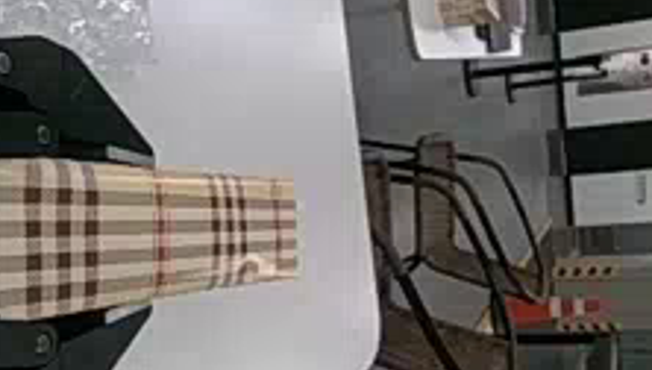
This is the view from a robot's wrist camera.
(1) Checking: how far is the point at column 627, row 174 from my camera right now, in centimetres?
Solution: roughly 968.1 cm
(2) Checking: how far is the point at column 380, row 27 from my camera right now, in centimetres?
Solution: roughly 298.5 cm
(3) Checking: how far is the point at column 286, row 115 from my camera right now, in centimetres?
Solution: roughly 45.6 cm
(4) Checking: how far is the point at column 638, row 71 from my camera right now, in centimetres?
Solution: roughly 943.6 cm
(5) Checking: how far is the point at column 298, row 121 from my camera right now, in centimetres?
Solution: roughly 46.9 cm
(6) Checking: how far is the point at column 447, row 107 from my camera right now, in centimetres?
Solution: roughly 392.1 cm
